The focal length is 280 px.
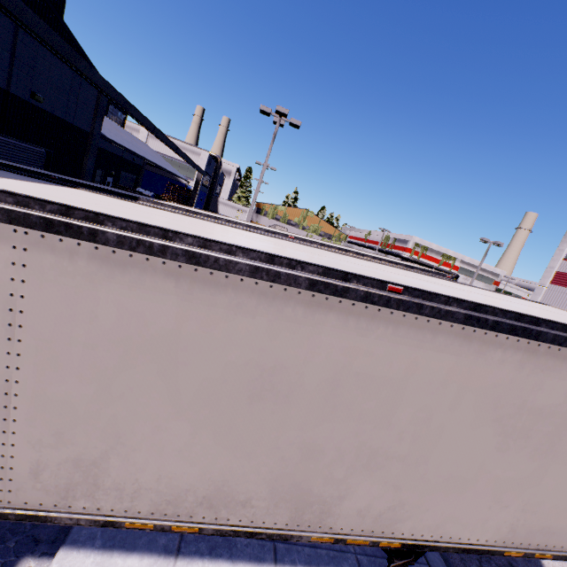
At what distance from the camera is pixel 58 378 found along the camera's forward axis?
2285 mm

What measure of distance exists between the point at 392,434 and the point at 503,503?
1.76 m

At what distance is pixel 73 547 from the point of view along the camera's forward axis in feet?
10.3

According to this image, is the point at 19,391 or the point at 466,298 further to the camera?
the point at 466,298

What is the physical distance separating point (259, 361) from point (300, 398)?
54 centimetres

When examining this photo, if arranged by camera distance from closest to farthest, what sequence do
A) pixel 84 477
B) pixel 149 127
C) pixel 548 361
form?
pixel 84 477 → pixel 548 361 → pixel 149 127

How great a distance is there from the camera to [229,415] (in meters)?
2.53

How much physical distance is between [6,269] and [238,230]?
8.87 ft

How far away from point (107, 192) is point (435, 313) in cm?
715

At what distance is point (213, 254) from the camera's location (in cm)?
218

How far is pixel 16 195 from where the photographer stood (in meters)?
1.99

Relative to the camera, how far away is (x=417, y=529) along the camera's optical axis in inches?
123

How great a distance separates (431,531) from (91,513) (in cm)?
350

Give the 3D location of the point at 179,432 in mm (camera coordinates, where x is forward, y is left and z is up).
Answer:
(2518, 924, -1326)

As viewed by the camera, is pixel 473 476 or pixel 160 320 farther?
pixel 473 476

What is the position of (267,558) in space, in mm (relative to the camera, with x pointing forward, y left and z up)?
(3678, 201, -3569)

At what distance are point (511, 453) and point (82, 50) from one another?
64.0 feet

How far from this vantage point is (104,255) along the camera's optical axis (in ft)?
6.91

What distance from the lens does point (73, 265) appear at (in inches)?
82.6

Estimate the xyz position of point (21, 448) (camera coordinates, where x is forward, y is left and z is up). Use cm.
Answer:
(239, 221, -139)

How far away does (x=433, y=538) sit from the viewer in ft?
10.4

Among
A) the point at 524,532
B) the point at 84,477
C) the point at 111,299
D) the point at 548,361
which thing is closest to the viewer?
the point at 111,299

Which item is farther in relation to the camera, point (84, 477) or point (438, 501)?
point (438, 501)
